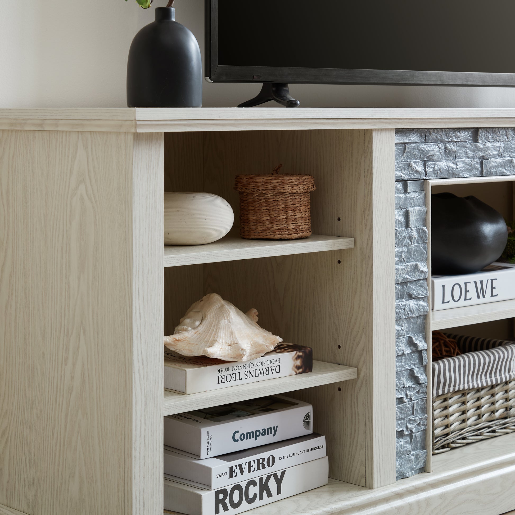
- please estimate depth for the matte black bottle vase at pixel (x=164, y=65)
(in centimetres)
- 206.8 cm.
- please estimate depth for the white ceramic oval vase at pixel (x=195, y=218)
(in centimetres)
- 206.6 cm.
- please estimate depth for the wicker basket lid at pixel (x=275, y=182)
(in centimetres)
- 216.8 cm.
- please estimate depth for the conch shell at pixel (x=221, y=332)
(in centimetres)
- 209.0 cm.
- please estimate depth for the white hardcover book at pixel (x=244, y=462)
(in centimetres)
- 213.1 cm.
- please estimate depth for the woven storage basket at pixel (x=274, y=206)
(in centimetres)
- 217.5 cm.
